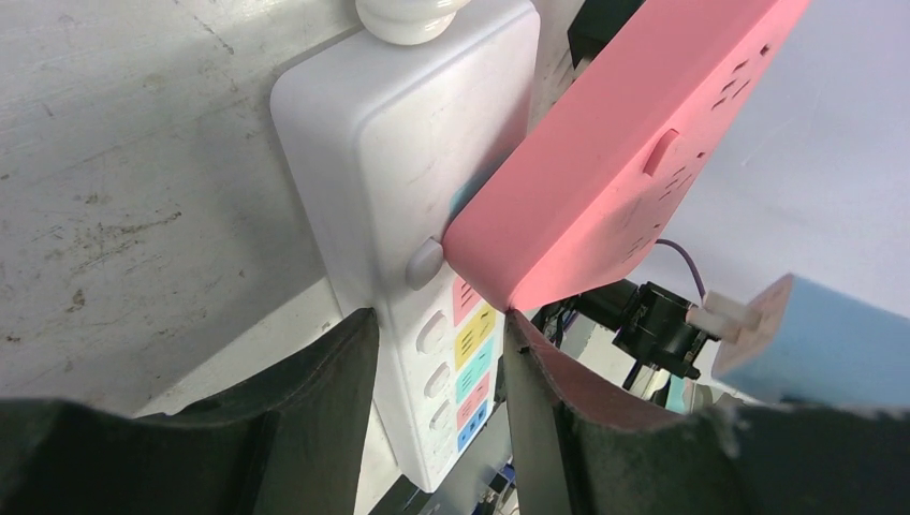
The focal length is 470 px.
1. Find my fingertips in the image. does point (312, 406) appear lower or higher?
Lower.
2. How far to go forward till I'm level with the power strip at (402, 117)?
0.8 cm forward.
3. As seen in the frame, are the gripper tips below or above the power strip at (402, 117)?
Below.
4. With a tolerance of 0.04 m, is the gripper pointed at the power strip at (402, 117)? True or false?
False
